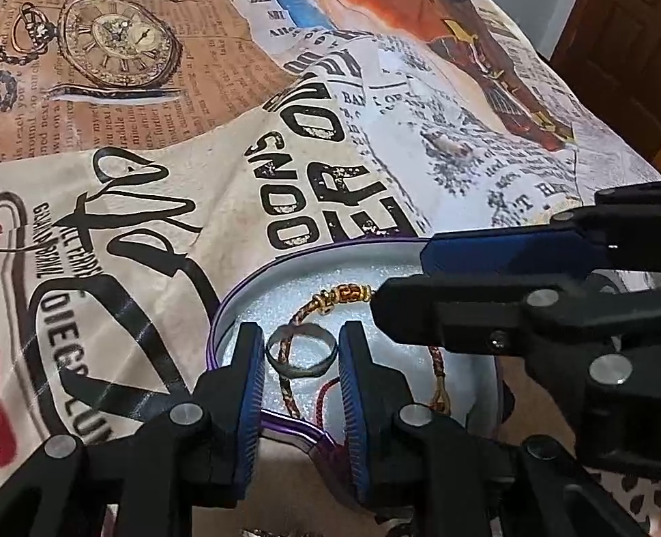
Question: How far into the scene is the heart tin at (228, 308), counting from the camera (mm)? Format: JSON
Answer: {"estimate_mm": 133}

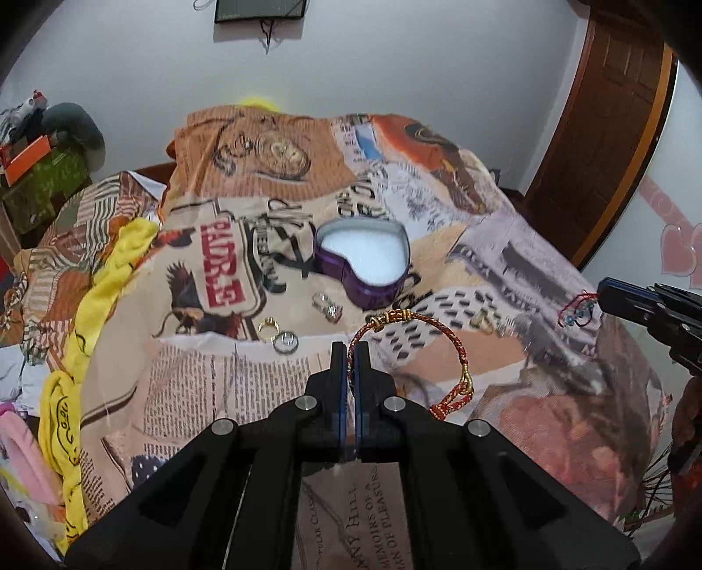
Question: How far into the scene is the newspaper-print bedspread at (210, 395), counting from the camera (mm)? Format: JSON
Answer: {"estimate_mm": 173}

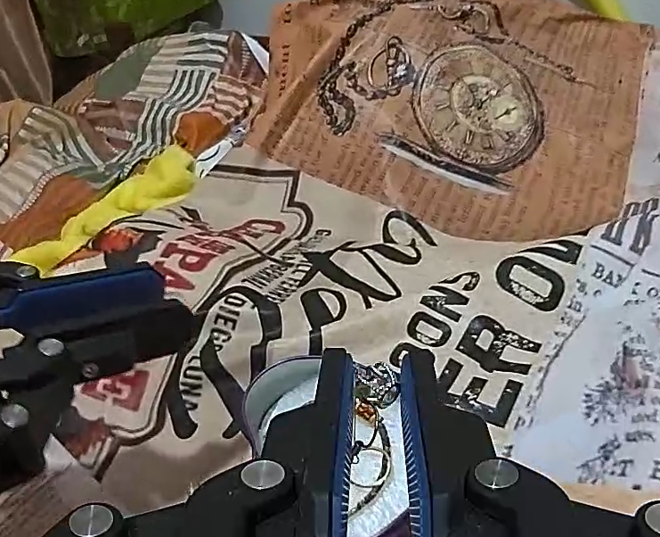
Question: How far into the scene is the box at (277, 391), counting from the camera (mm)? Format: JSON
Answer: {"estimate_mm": 255}

